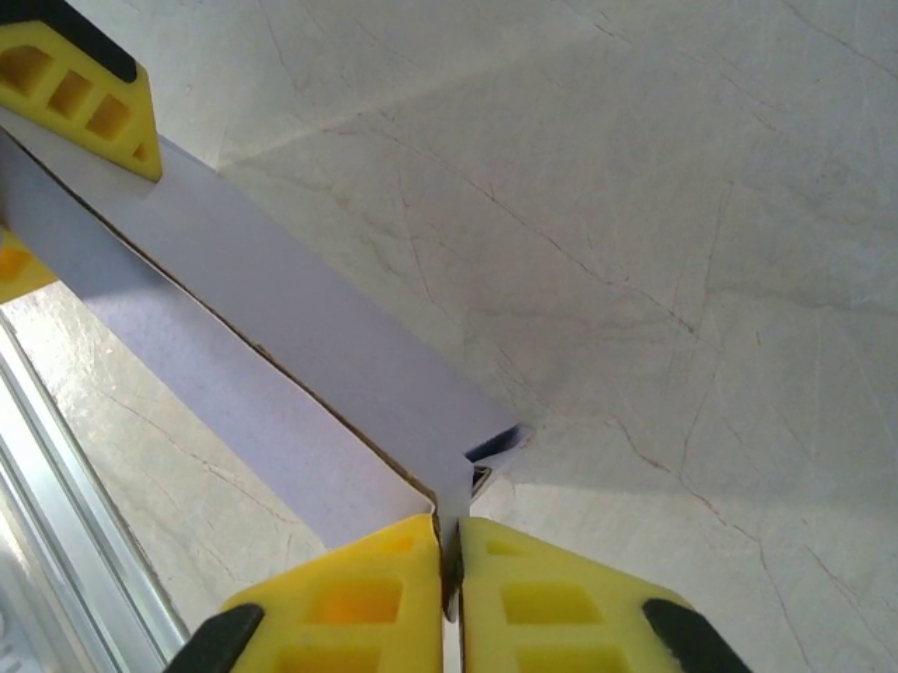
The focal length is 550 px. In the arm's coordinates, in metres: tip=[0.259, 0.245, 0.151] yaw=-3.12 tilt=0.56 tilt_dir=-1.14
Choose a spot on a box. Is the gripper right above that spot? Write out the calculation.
Box: at (359, 426)
Where the gripper would land: (531, 437)
Offset right in the image ≈ -0.017 m
Offset up in the image ≈ 0.020 m
Image right, in the arm's axes = (cos(yaw), sin(yaw)) = (cos(-3.12), sin(-3.12)) = (-1.000, -0.022)
Image up, in the arm's axes = (-sin(yaw), cos(yaw)) = (0.022, -1.000)
Move = offset right × image right + offset up × image up = -0.017 × (-1.000, -0.022) + 0.020 × (0.022, -1.000) = (0.017, -0.020) m
New position = tip + move = (0.259, 0.245) + (0.017, -0.020) = (0.276, 0.225) m
Distance to move = √(0.017² + (-0.020)²) = 0.026 m
Lined up (within 0.02 m)? 0.026 ≥ 0.02, so no
